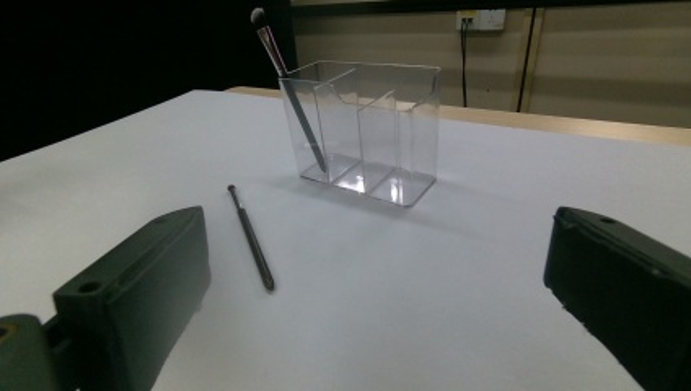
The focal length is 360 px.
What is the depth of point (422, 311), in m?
0.21
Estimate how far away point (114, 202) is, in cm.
35.5
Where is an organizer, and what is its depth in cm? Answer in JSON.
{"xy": [360, 106], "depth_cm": 26.7}
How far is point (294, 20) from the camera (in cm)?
169.5
